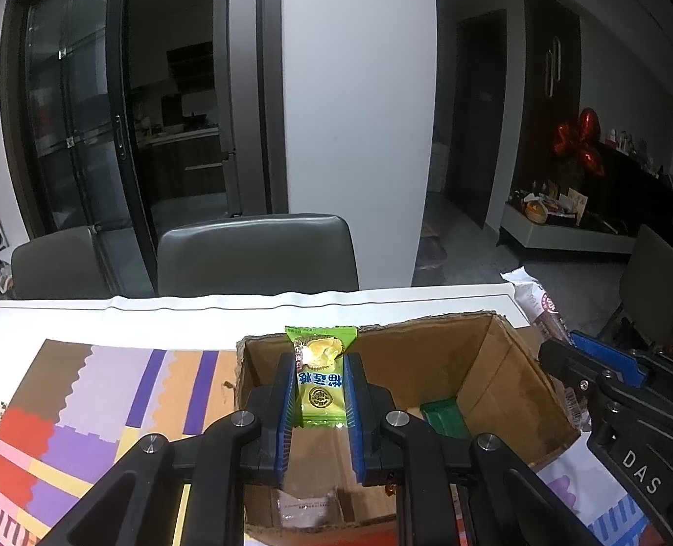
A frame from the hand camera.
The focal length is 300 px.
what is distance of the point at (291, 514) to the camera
The camera sees the point at (291, 514) at a depth of 20.5cm.
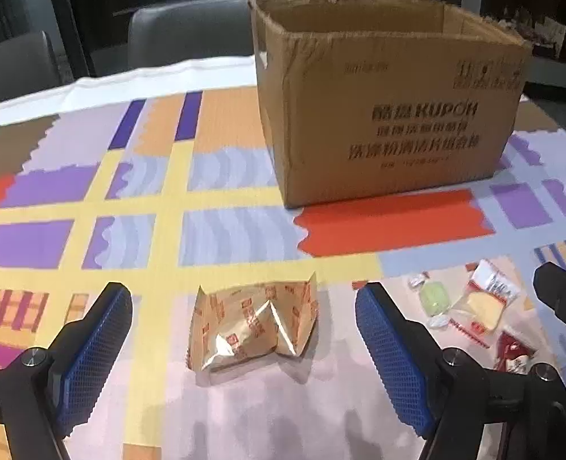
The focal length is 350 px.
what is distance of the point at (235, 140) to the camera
The camera sees the point at (235, 140) at a depth of 38.6cm.
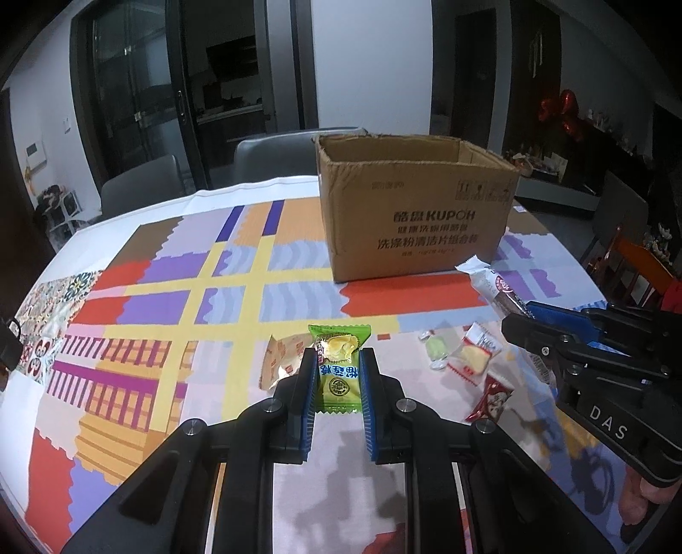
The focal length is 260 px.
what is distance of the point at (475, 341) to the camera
The camera sees the point at (475, 341) at a depth of 24.8cm.
